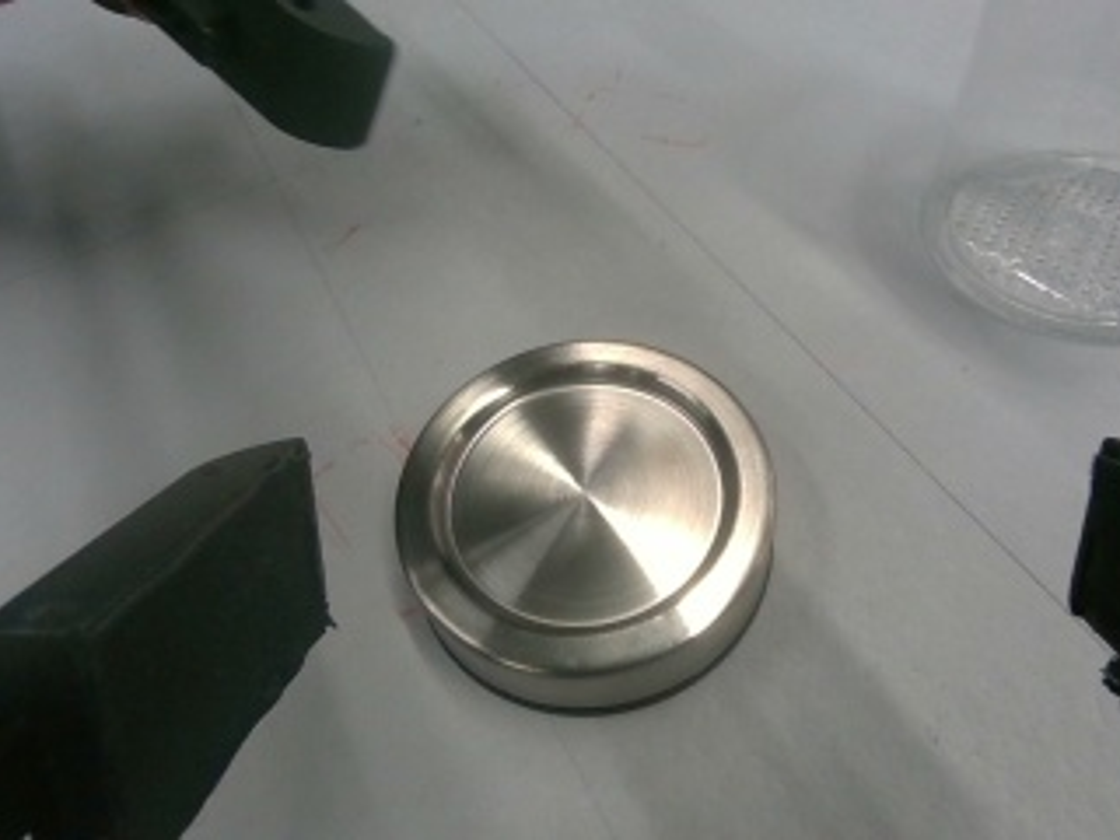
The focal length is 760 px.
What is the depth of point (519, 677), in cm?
12.7
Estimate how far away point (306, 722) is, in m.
0.14
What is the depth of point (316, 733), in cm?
13.9
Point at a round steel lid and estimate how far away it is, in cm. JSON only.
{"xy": [582, 509], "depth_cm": 14.1}
